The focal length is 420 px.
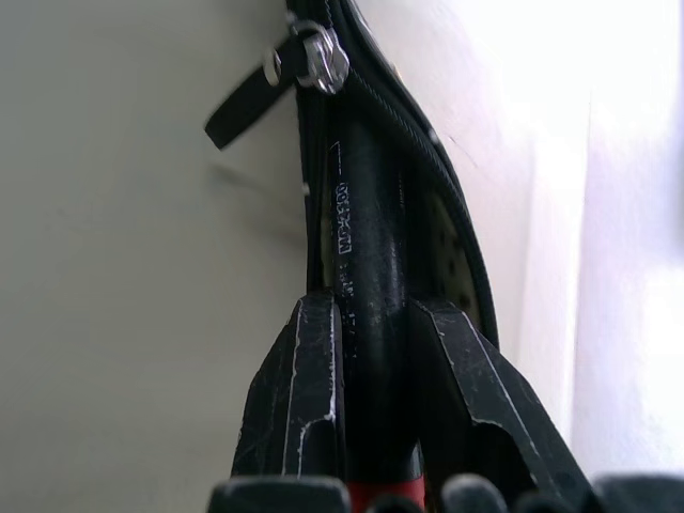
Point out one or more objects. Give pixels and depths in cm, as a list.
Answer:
- red marker (369, 268): 9.2 cm

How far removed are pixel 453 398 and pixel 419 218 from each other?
0.05 metres

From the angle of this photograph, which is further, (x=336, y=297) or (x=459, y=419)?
(x=336, y=297)

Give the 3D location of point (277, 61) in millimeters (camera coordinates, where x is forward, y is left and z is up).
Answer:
(98, 14, 45)

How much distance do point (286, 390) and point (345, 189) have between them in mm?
51

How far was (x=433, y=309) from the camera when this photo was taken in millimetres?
85

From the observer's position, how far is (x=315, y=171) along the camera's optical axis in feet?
0.34

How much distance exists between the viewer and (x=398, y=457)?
8.2 cm

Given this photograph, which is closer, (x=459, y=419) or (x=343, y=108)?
(x=459, y=419)

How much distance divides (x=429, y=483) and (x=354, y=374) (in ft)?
0.08

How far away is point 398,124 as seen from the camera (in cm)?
9.8

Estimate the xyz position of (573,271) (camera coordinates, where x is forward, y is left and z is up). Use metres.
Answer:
(0.258, -0.146, -0.009)

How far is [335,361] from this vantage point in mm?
67

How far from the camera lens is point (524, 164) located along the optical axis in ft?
0.82

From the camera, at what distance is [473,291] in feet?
0.32

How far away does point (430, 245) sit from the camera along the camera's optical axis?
0.342ft

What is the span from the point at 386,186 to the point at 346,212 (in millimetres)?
11

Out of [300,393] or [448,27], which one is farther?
[448,27]
